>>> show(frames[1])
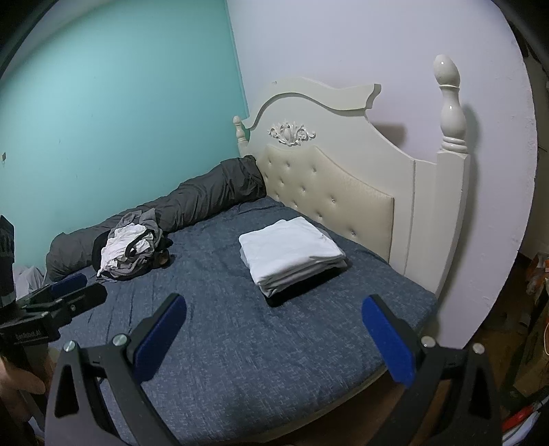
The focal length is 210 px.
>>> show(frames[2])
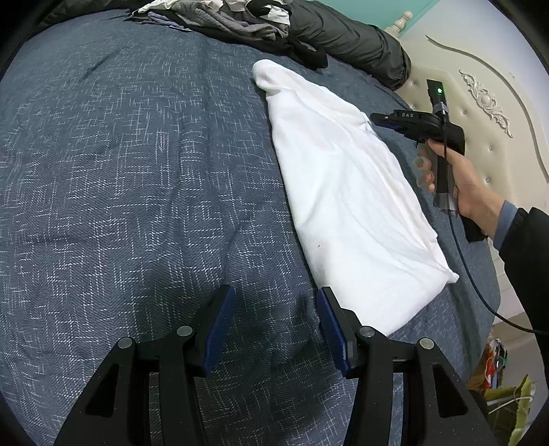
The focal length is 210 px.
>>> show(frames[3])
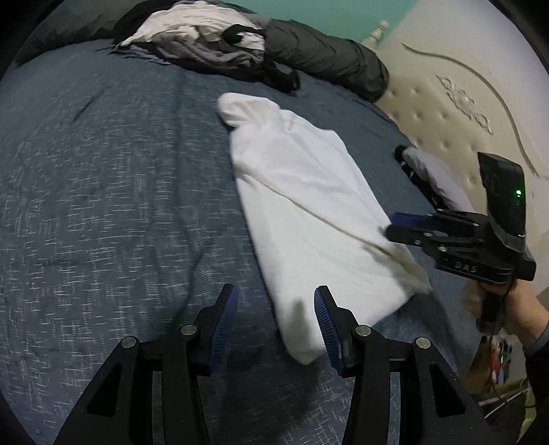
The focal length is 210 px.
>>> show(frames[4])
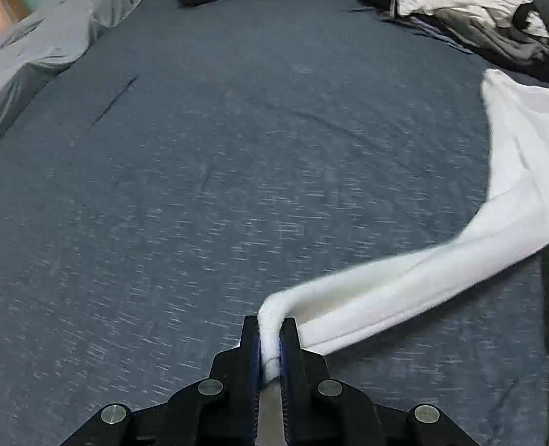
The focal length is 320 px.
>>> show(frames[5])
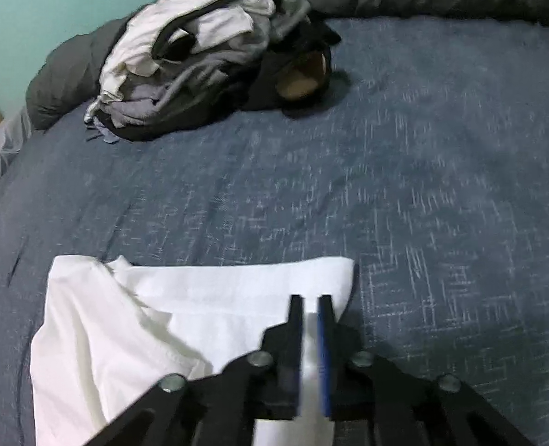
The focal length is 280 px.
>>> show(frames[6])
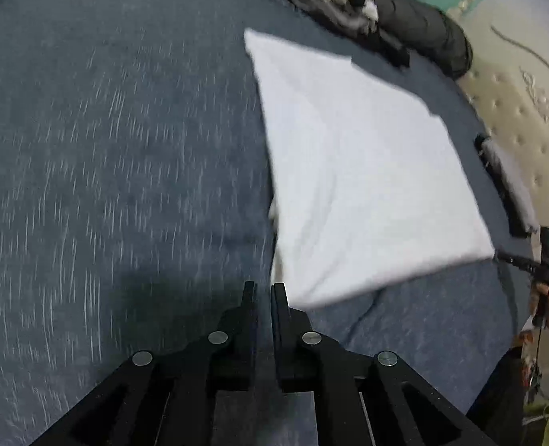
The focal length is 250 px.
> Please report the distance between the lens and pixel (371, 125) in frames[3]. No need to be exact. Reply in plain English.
Around 64 centimeters.
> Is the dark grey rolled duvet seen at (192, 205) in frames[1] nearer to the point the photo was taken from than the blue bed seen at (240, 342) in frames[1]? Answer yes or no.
no
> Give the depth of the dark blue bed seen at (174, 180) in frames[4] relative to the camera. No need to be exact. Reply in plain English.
Roughly 24 centimeters.
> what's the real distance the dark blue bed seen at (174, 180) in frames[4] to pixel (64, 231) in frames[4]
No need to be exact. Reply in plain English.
approx 10 centimeters
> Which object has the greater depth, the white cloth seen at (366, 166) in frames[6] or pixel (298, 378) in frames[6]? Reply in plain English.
The white cloth seen at (366, 166) in frames[6] sits farther back.
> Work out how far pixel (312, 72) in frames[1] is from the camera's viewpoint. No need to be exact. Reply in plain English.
That's 65 centimeters.
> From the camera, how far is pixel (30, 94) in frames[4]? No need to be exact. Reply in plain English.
Looks like 34 centimeters.
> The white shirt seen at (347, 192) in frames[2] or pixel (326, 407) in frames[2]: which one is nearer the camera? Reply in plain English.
Looks like pixel (326, 407) in frames[2].
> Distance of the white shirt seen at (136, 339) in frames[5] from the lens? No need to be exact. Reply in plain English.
15 centimeters, roughly.
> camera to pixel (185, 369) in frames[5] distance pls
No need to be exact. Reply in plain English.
It's about 13 centimeters away.
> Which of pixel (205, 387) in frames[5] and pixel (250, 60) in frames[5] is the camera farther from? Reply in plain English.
Pixel (250, 60) in frames[5] lies farther out.
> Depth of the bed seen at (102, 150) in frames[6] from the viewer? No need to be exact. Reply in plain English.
About 14 centimeters from the camera.
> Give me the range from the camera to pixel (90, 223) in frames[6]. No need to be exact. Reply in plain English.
The camera is 12 centimeters from pixel (90, 223) in frames[6].
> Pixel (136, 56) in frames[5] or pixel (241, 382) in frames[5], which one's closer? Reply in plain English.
I'd say pixel (241, 382) in frames[5].
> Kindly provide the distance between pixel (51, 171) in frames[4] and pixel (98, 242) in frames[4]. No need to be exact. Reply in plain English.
~12 centimeters
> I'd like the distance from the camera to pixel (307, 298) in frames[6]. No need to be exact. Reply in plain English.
Looks like 17 centimeters.
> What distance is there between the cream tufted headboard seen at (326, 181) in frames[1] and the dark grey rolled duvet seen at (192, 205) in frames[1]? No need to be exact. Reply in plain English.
Estimated: 82 centimeters.
